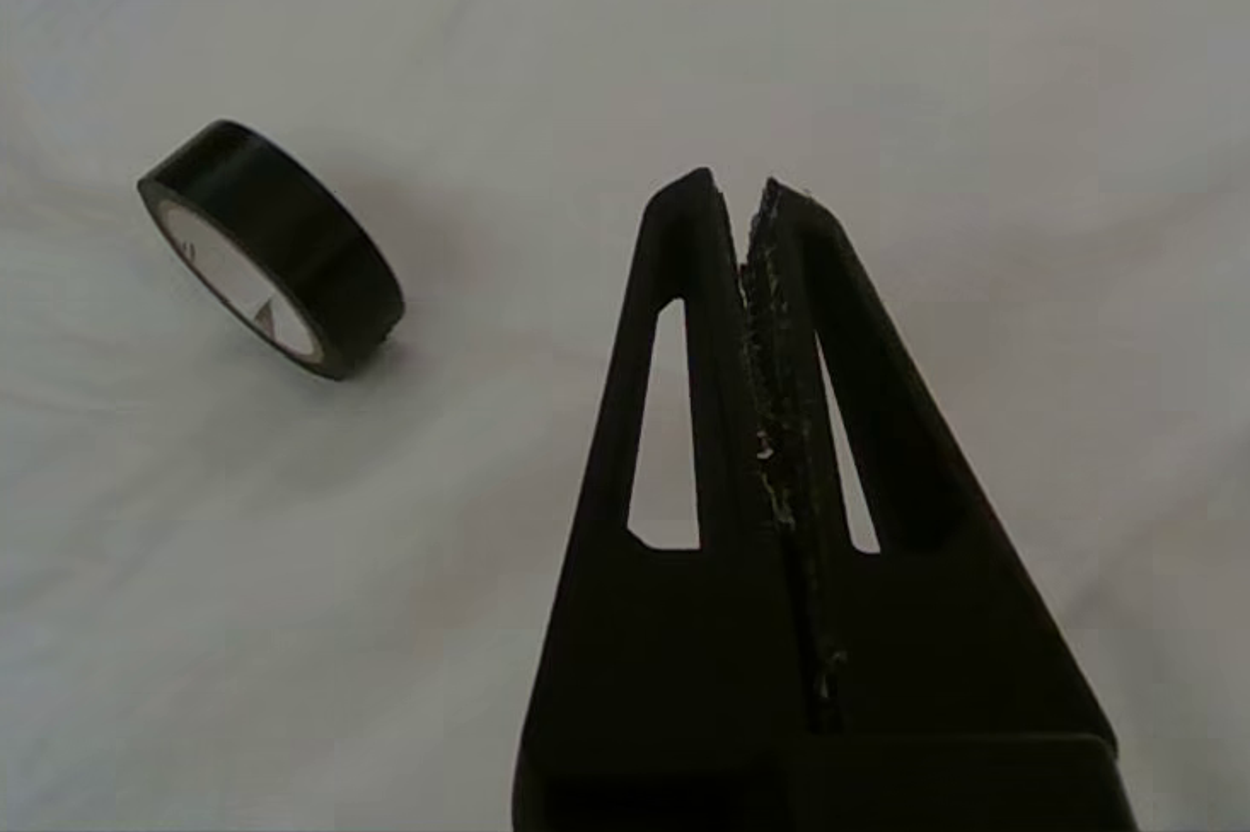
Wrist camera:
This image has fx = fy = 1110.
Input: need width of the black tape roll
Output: 55mm
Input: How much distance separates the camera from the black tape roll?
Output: 209mm
